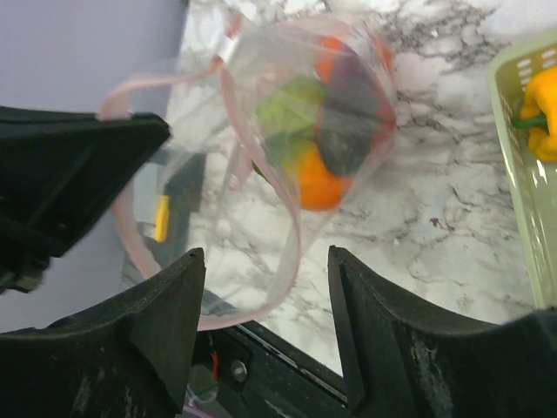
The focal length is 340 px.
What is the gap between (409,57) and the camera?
36.9cm

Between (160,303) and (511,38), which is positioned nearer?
(160,303)

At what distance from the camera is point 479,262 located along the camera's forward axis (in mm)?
322

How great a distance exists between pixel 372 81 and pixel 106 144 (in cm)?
22.0

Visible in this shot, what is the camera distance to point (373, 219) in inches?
15.32

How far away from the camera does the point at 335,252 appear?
136mm

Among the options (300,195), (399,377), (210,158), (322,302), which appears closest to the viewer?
(399,377)

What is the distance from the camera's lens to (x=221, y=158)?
550 mm

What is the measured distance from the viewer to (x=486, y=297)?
0.317 metres

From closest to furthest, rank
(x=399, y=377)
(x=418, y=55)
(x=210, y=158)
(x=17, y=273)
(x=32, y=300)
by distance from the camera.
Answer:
(x=399, y=377) < (x=17, y=273) < (x=418, y=55) < (x=210, y=158) < (x=32, y=300)

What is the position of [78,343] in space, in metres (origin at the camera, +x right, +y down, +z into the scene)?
(-0.034, 0.022, 0.056)

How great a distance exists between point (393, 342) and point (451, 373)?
15 millimetres

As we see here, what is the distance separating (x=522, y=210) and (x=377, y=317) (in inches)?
8.50

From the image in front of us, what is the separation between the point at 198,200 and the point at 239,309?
196 mm

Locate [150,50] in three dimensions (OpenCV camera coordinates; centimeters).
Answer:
(-25.1, -30.9, 64.7)

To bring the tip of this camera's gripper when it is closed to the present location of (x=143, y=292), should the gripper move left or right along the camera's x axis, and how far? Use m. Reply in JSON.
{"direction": "left", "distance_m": 0.033}

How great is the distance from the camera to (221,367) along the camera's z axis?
53.0cm

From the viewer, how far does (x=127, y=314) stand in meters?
0.079

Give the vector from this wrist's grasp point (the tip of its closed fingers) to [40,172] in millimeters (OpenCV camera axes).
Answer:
(-108, -38, 10)

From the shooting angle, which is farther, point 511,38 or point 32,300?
point 32,300

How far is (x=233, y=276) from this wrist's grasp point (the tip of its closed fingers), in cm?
39.1

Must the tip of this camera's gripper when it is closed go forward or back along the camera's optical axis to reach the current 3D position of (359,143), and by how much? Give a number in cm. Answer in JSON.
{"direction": "forward", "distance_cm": 15.4}

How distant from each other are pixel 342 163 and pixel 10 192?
22.8 cm

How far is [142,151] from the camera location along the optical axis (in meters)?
0.177

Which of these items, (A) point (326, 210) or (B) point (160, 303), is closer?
(B) point (160, 303)

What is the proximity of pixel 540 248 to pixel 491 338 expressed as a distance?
31.7cm

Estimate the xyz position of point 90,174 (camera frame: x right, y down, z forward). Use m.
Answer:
(-0.096, -0.019, 0.171)
